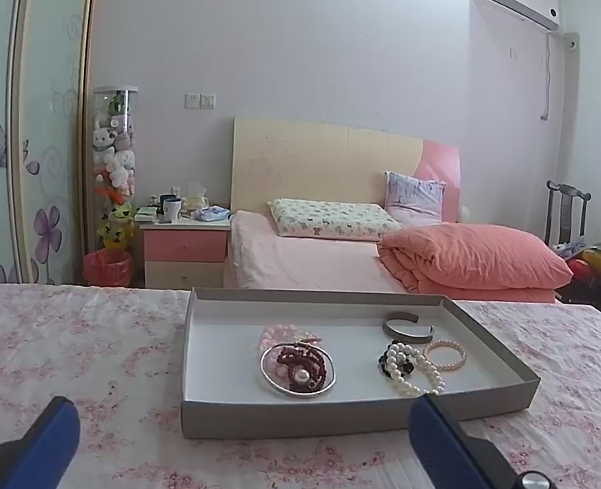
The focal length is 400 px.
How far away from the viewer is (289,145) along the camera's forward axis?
2.261 metres

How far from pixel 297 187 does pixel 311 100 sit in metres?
0.534

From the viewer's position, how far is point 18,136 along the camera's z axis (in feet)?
3.959

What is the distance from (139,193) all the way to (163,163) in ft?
0.755

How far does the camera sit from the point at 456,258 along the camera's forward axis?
1301 mm

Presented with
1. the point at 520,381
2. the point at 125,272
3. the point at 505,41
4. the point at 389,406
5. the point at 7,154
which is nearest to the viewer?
the point at 389,406

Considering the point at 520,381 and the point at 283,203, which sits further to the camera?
the point at 283,203

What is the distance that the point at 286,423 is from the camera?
0.859 ft

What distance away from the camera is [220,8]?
2020 millimetres

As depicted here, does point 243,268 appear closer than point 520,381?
No

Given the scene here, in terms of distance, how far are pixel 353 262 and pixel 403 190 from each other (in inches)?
33.80

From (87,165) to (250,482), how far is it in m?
2.306

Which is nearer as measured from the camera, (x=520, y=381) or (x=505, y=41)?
(x=520, y=381)

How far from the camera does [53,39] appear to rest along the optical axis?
1438mm

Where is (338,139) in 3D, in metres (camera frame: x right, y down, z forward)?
(0.232, -0.619, 2.315)

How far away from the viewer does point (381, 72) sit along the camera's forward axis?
2.323 meters

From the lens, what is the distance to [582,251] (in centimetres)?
208.9

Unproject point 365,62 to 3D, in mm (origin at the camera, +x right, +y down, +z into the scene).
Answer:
(428, -1125, 2286)

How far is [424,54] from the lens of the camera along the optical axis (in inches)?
92.18

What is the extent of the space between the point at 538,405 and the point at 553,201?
265.5 cm

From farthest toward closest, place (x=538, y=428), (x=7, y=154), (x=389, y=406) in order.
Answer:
1. (x=7, y=154)
2. (x=538, y=428)
3. (x=389, y=406)

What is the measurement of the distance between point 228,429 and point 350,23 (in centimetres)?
248.6

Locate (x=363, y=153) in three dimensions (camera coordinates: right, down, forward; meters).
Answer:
(0.384, -0.550, 2.363)
